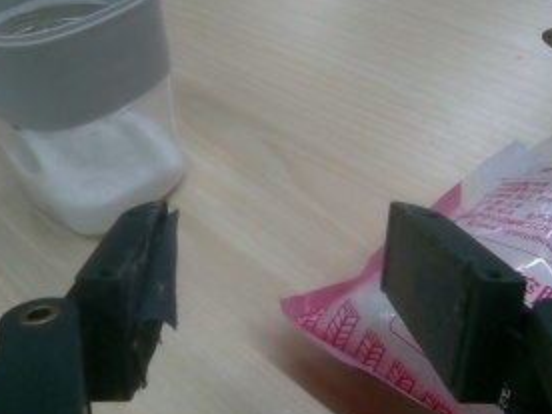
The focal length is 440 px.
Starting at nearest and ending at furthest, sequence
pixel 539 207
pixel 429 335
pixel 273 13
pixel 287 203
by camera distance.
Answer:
pixel 429 335
pixel 539 207
pixel 287 203
pixel 273 13

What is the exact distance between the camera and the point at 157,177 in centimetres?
21.3

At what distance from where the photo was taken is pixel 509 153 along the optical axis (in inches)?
8.06

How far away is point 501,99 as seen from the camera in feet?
1.003

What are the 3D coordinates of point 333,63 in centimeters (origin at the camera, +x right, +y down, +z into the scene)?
(4.2, -10.7, 32.8)

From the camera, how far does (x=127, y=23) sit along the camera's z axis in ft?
0.491

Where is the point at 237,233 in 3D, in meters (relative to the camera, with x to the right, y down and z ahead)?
(-0.020, 0.013, 0.217)

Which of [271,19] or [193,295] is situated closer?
[193,295]

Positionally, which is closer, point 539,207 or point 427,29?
point 539,207

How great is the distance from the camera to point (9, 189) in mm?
229

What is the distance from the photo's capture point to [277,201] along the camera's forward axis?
233mm

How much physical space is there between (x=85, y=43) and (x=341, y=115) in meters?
0.180

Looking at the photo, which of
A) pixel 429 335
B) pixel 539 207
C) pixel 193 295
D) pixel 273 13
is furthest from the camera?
pixel 273 13

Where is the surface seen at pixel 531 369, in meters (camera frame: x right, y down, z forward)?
(0.037, 0.024, 0.067)

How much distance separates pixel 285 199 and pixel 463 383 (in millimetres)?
165

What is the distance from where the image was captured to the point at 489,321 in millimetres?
72

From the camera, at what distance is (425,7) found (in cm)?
39.8

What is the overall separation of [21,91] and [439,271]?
141mm

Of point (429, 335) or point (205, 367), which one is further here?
point (205, 367)

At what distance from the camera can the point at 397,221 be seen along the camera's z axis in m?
0.098

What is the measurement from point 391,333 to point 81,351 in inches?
4.61

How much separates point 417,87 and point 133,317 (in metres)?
0.287

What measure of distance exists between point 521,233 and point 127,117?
0.158 metres
